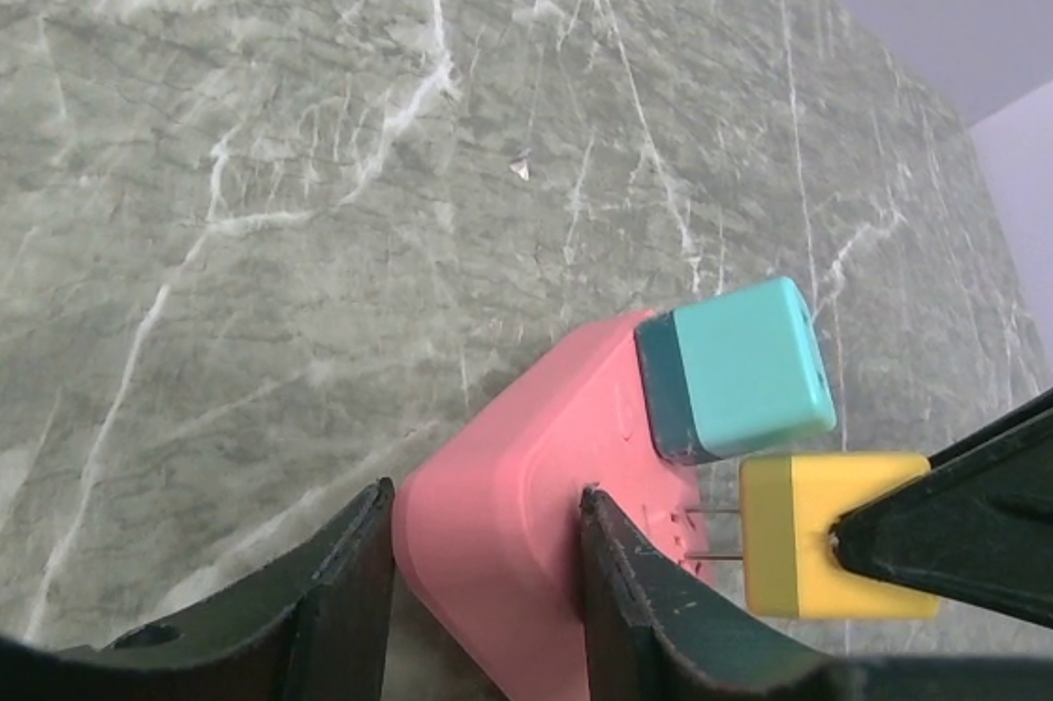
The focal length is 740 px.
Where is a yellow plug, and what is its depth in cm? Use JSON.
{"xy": [807, 534], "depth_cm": 17.9}
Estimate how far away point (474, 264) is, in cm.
23.9
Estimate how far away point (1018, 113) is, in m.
0.71
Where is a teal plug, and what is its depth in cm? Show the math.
Position in the image: (741, 371)
Edges: (648, 397), (819, 351)
Apparent size = sqrt((819 - 648)^2 + (397 - 351)^2) = 177 px
True size ≈ 4.5 cm
Depth = focal length * true size / apparent size = 740 * 4.5 / 177 = 18.8 cm
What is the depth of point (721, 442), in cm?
19.1
